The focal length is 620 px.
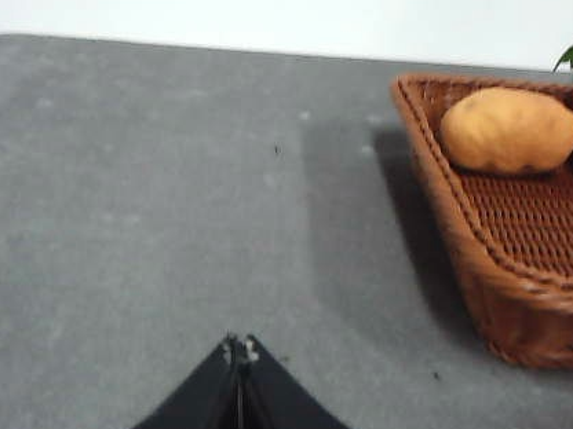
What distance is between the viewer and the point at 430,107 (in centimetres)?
50.3

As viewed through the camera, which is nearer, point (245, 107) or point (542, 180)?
point (542, 180)

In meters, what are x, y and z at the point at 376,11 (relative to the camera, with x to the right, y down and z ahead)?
(0.102, -0.232, 0.732)

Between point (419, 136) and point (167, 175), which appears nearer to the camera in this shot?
point (419, 136)

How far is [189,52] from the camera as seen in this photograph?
71.2 centimetres

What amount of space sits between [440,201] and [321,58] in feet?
1.43

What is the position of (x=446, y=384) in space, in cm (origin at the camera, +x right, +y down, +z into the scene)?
(7.5, 8.1, 30.1)

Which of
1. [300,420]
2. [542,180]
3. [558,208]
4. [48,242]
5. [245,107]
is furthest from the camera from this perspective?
[245,107]

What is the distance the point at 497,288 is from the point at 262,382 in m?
0.19

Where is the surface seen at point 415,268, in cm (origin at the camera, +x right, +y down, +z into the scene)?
(7.7, 3.3, 38.1)

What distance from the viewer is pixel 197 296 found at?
1.098ft

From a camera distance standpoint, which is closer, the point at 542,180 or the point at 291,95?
the point at 542,180

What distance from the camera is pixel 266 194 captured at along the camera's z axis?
440mm

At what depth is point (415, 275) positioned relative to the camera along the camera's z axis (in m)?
0.37

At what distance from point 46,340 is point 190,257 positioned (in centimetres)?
9.9

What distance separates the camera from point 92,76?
0.62 meters

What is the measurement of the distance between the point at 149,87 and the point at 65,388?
0.39 m

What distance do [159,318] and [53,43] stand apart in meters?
0.50

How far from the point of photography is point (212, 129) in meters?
0.53

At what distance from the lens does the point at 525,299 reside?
267 mm

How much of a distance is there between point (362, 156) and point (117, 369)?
292 mm

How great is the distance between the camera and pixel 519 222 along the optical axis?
41.8 cm

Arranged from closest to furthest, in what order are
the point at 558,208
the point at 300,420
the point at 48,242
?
the point at 300,420 < the point at 48,242 < the point at 558,208
